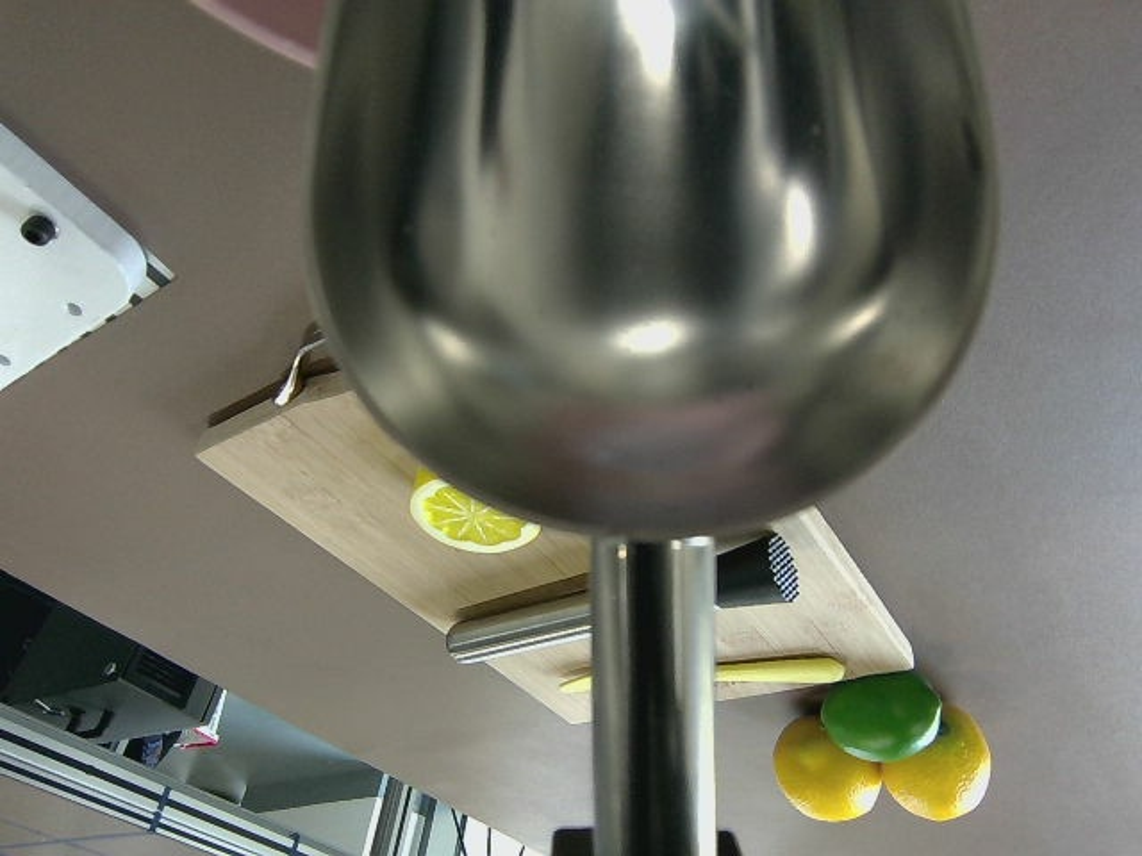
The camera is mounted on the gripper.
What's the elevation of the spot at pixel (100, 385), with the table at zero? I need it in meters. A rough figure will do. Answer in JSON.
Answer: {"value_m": 0.00}
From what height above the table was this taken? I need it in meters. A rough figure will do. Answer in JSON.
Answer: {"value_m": 0.25}
